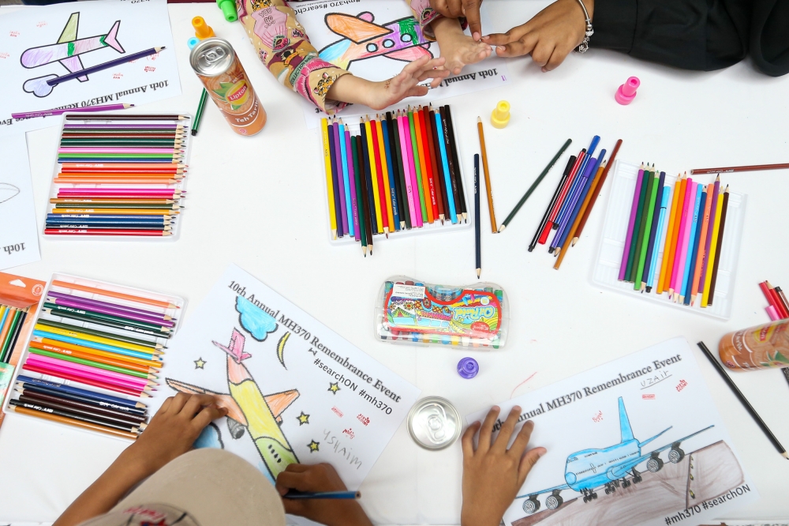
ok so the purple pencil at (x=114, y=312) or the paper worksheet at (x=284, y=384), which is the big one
The paper worksheet.

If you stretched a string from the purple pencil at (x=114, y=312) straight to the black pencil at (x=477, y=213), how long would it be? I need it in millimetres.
523 mm.

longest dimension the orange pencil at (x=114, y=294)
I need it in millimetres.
180 mm.

